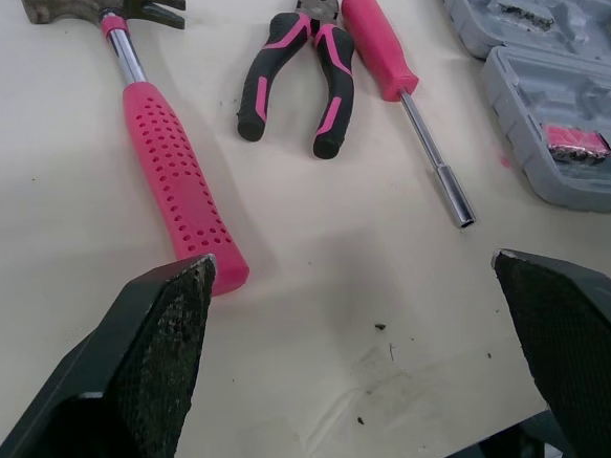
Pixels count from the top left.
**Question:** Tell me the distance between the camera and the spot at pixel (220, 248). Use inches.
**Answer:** 5.7

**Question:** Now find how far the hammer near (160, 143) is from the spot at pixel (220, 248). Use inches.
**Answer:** 2.0

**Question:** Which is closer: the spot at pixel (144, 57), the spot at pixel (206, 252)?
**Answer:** spot at pixel (206, 252)

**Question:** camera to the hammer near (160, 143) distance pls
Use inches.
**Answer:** 6.3

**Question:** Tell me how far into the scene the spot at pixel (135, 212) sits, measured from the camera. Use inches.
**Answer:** 6.1

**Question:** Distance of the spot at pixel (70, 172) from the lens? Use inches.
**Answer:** 6.1

